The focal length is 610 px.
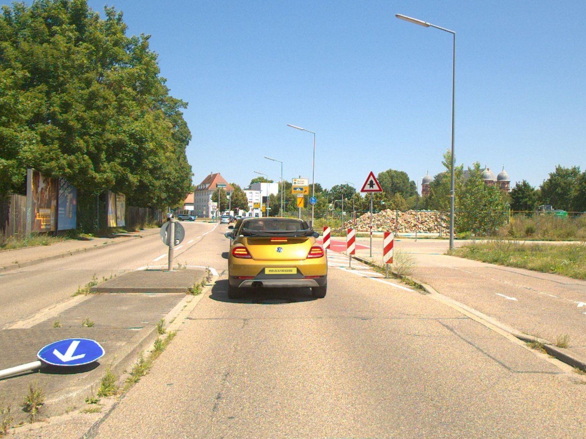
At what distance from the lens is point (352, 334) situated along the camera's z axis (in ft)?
25.5

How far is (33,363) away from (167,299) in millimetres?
5183

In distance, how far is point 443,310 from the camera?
381 inches

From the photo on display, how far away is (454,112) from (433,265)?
824cm

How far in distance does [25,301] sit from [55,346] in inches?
221

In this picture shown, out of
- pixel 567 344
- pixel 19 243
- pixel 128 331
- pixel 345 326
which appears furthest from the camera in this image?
pixel 19 243

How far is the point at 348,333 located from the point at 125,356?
2904 millimetres

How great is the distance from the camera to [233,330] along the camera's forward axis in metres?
8.15

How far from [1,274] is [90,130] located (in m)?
15.8

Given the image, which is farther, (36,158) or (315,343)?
(36,158)

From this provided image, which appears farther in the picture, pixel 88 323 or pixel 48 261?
pixel 48 261

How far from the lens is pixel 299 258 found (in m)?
10.1

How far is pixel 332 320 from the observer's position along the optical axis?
872cm

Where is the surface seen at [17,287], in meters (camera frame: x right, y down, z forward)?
(-5.71, 1.36, 12.97)

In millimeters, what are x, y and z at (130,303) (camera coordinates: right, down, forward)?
(-2775, 1371, 10590)

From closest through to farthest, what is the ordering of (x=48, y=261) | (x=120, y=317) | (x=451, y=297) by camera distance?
(x=120, y=317) < (x=451, y=297) < (x=48, y=261)

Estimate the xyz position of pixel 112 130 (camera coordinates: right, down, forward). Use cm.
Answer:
(-982, -464, 3373)

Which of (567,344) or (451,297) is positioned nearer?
(567,344)

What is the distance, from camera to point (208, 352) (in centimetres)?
681

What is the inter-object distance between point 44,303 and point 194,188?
6799cm

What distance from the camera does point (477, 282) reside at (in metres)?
13.0

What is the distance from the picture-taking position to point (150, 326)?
338 inches

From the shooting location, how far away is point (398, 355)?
6.59 m
